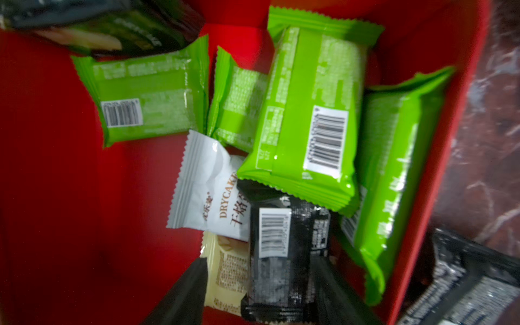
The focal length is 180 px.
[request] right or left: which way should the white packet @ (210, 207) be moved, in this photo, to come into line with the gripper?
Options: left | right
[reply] right
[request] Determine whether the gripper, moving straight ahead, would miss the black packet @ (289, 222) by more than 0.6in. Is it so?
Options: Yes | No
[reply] Yes
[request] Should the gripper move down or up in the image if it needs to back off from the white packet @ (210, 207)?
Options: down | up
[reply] down
